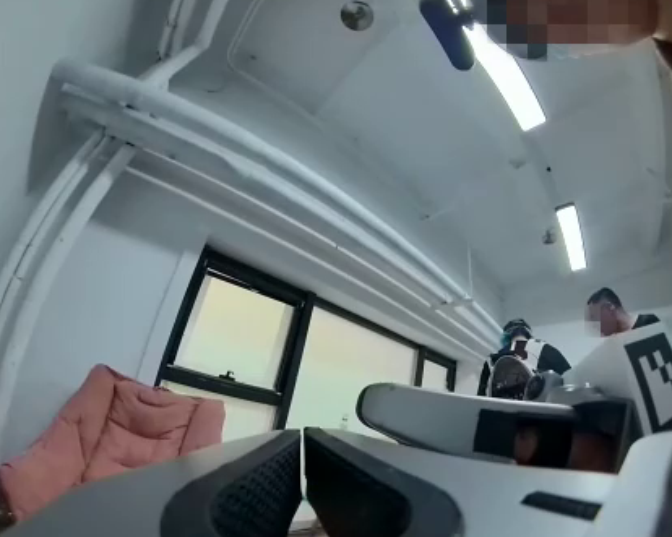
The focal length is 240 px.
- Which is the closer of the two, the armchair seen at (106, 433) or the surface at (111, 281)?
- the armchair seen at (106, 433)
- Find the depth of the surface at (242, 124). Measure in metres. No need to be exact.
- 1.5m
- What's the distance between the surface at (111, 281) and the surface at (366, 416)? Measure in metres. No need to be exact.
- 1.4m
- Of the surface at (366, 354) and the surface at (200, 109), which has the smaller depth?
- the surface at (200, 109)
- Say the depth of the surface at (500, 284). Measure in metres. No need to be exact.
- 3.9m
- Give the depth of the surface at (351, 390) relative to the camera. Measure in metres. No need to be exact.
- 2.0m
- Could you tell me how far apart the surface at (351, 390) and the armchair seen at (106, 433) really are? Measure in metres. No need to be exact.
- 1.9m
